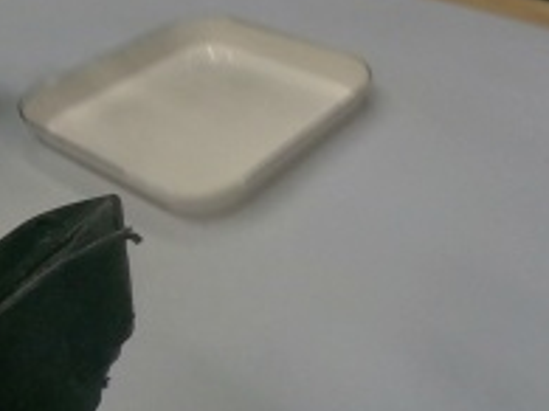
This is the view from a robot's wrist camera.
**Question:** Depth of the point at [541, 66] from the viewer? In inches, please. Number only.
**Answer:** 14.5

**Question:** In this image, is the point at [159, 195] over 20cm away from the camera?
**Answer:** Yes.

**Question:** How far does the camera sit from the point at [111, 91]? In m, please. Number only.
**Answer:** 0.379

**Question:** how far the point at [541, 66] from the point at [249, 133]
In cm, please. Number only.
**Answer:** 19.3

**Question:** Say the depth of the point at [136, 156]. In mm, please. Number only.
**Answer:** 325

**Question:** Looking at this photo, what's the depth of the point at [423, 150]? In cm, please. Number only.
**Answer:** 31.1

